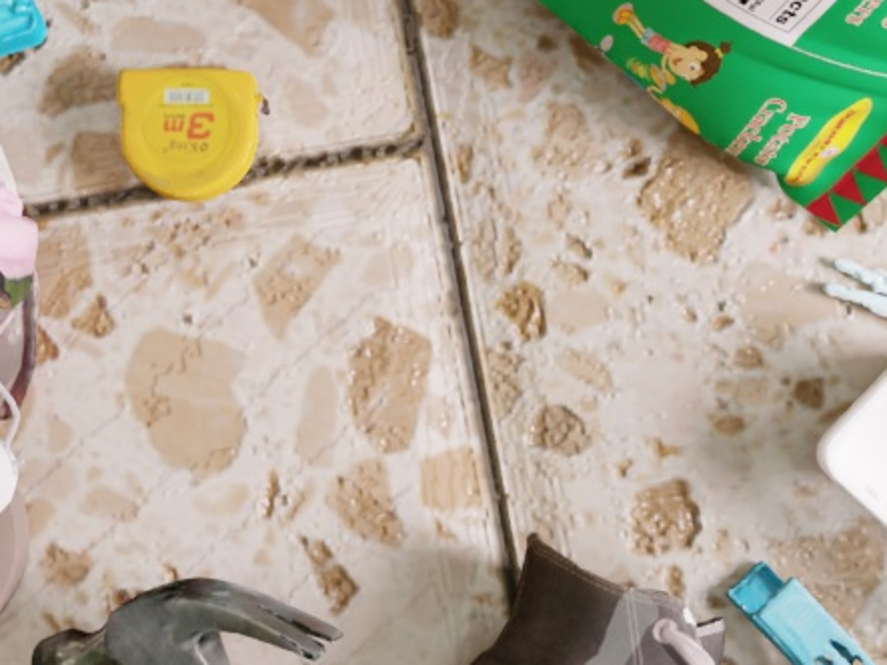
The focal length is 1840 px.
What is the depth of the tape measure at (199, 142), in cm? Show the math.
Endpoints: (119, 134), (259, 134)
Physical size ≈ 6.3 cm
Size in the image = 259 − 119 = 140 px
Distance = focal length × physical size / size in the image = 1840 × 6.3 / 140 = 82.8 cm
